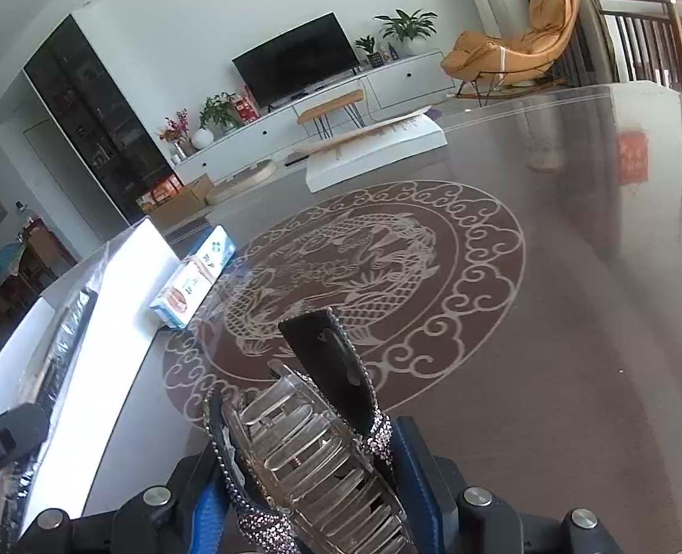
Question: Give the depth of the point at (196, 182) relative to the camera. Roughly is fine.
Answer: 288 cm.

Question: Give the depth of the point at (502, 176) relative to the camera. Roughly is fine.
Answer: 37 cm.

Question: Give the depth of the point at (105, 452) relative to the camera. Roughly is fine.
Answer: 28 cm.

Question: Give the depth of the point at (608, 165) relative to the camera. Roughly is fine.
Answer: 31 cm.

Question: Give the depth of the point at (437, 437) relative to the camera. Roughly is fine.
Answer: 18 cm.

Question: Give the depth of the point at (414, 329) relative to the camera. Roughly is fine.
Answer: 25 cm.

